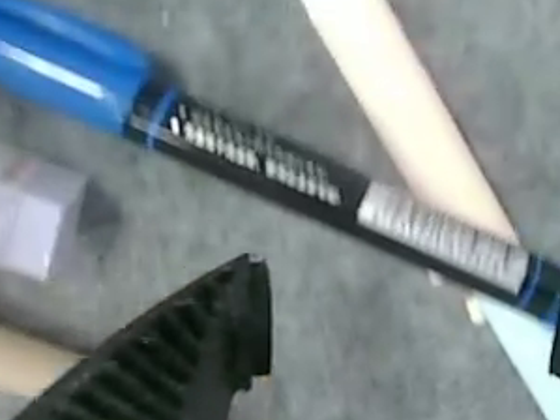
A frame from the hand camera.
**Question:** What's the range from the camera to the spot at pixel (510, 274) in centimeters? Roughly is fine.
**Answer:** 15

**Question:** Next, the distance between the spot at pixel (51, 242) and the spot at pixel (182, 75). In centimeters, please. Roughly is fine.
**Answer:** 4

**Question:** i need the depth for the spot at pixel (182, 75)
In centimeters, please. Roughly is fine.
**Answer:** 15

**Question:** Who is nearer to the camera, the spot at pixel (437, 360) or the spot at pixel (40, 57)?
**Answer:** spot at pixel (40, 57)

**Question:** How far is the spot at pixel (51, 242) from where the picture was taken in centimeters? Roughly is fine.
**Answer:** 15

